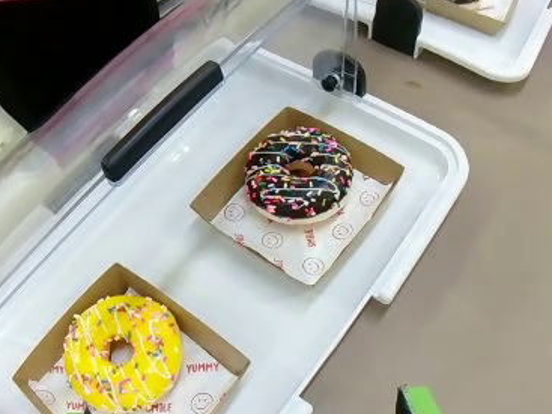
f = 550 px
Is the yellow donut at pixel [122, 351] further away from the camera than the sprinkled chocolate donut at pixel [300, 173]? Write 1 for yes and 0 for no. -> 0
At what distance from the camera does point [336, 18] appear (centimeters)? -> 45.2cm
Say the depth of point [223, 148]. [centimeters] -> 52.0cm
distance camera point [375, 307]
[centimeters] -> 43.7cm
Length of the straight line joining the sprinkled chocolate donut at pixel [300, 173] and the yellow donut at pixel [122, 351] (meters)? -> 0.206m
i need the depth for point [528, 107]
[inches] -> 21.6in
